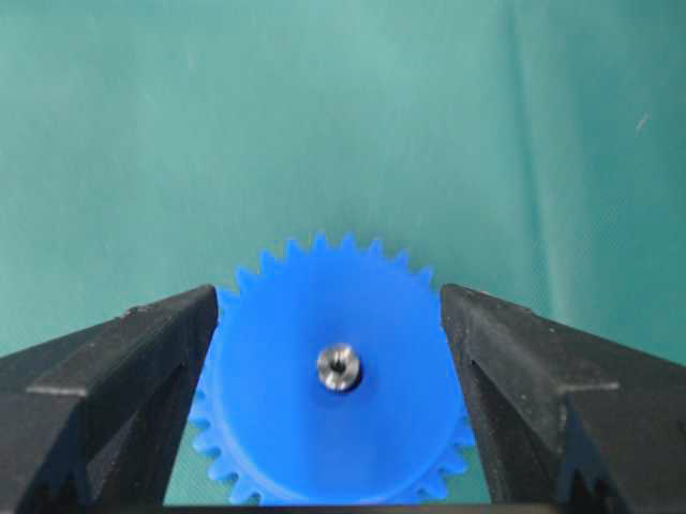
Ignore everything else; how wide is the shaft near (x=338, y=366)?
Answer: Approximately 1.2cm
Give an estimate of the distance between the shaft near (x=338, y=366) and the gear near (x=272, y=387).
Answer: Approximately 1.9cm
